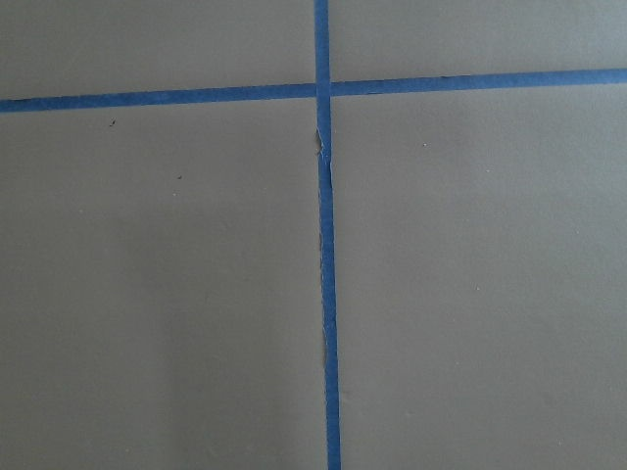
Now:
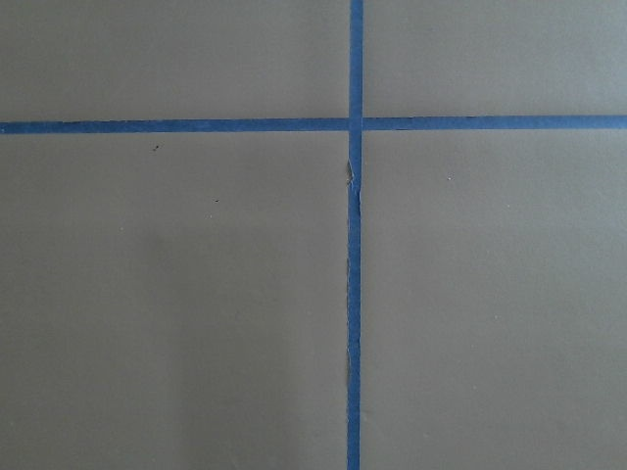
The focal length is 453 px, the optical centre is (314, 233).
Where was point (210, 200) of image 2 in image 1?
[172, 177]
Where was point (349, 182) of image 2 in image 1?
[318, 152]
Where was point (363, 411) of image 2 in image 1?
[343, 392]
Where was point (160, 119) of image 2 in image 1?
[114, 93]
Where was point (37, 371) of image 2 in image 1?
[2, 363]
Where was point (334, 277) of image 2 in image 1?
[307, 254]
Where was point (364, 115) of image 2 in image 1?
[332, 79]
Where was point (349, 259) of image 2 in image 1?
[321, 235]
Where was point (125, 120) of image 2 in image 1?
[78, 95]
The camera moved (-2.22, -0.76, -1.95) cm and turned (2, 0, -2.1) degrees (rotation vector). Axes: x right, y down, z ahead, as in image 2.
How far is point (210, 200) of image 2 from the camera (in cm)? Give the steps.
In image 1: (172, 177)
Lens distortion: small
Without the rotation = (172, 177) rotated by (-2, 0, 2.1) degrees = (174, 188)
Parallax in x = 174 - 210 = -36 px
Pixels from centre = 174 - 314 = -140 px
Depth = (focal length * move right - pixels from centre * move ahead) / parallax = (453 * (-2.22) - (-140) * (-1.95)) / (-36) = (-1005.66 - 273) / (-36) = -1278.66 / (-36) = 35.5 cm
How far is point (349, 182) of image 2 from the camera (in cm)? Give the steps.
In image 1: (318, 152)
Lens distortion: small
Without the rotation = (318, 152) rotated by (-2, 0, 2.1) degrees = (321, 168)
Parallax in x = 321 - 349 = -28 px
Pixels from centre = 321 - 314 = 7 px
Depth = (focal length * move right - pixels from centre * move ahead) / parallax = (453 * (-2.22) - 7 * (-1.95)) / (-28) = (-1005.66 - (-13.65)) / (-28) = -992.01 / (-28) = 35.4 cm
